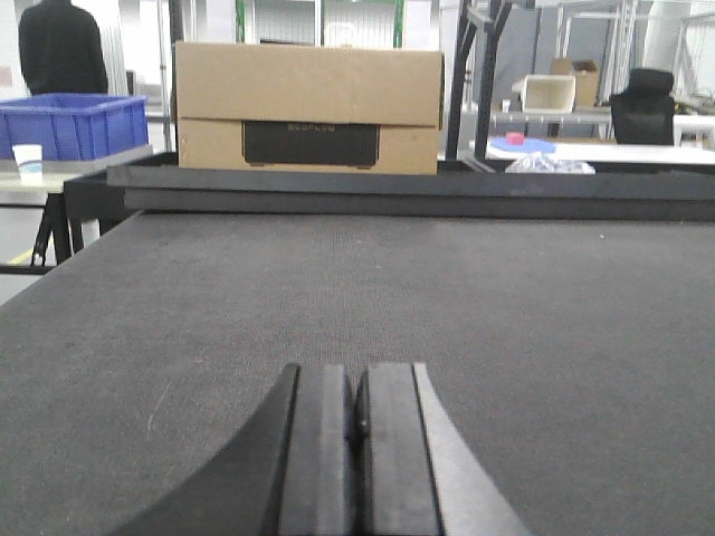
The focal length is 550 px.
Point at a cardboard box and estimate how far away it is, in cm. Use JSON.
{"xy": [307, 106], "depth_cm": 95.1}
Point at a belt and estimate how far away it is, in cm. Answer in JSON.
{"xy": [503, 290], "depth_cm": 65.3}
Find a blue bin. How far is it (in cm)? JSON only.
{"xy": [73, 123], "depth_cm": 147.2}
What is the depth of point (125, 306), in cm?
59.4
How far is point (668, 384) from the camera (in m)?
0.457
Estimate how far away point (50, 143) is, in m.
1.484
